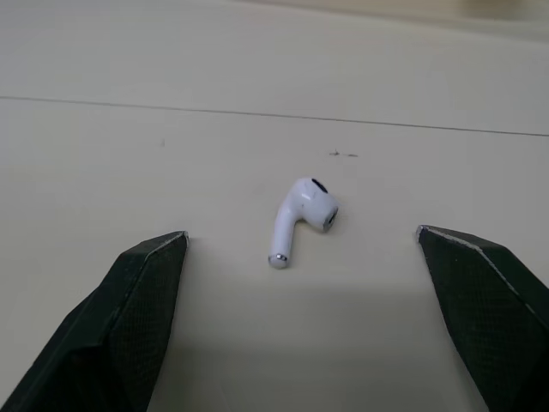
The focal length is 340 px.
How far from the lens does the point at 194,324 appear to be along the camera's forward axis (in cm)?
8.9

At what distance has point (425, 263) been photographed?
100 millimetres

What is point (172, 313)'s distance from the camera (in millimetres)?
87

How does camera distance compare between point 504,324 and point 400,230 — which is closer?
point 504,324

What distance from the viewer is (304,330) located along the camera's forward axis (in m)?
0.09

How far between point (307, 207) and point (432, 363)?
0.05 m

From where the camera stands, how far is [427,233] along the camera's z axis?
9.4 centimetres

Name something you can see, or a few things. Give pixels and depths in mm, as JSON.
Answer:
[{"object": "earbud", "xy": [304, 211], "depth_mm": 105}]

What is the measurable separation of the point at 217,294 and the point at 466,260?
0.212ft

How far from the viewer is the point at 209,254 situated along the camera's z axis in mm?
102

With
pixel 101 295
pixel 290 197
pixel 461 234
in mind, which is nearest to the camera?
pixel 101 295

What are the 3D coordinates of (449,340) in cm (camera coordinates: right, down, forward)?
(4.6, 3.5, 8.7)

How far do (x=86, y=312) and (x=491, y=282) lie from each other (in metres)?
0.08

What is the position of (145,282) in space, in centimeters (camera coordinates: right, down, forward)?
(-2.7, 1.6, 6.9)

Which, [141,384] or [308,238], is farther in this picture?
[308,238]

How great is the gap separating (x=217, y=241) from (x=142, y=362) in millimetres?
44

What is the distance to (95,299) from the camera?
62 mm

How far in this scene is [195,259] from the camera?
0.331 ft
